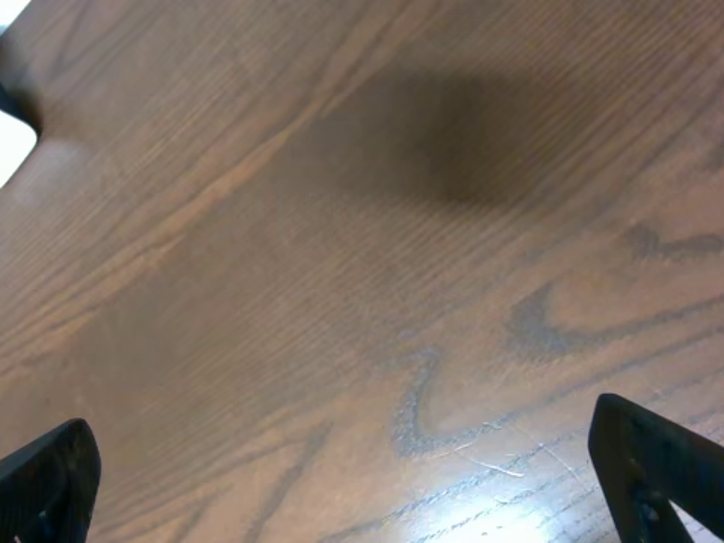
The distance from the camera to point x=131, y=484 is 361 millimeters.
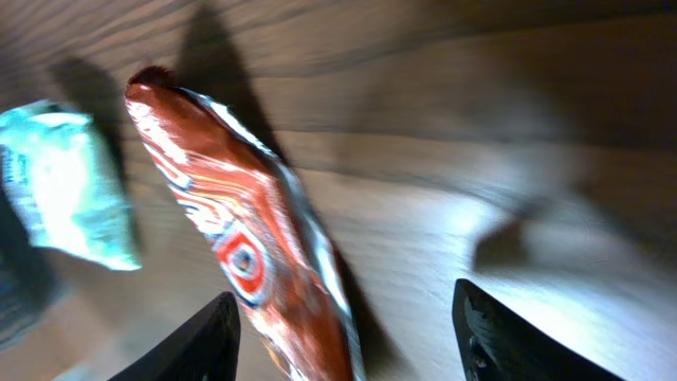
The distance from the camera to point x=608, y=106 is 69 millimeters.
